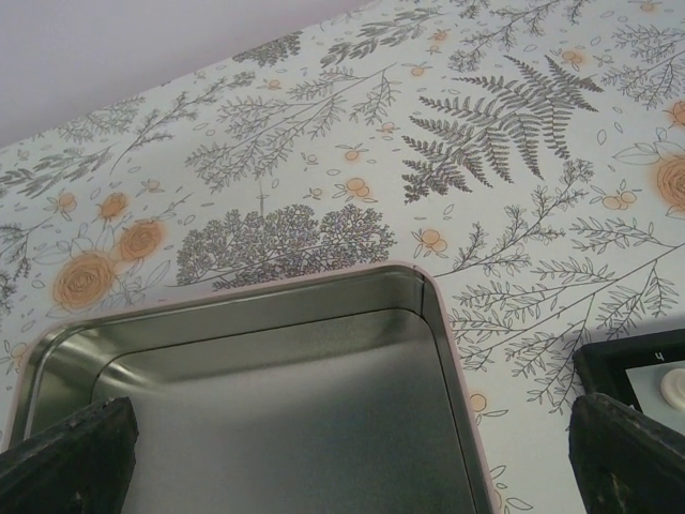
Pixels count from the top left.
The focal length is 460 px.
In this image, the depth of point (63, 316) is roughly 0.272 m.
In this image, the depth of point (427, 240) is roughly 0.266 m.
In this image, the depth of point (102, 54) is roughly 0.340 m.
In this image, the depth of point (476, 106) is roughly 0.311 m.
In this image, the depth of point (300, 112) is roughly 0.329 m.
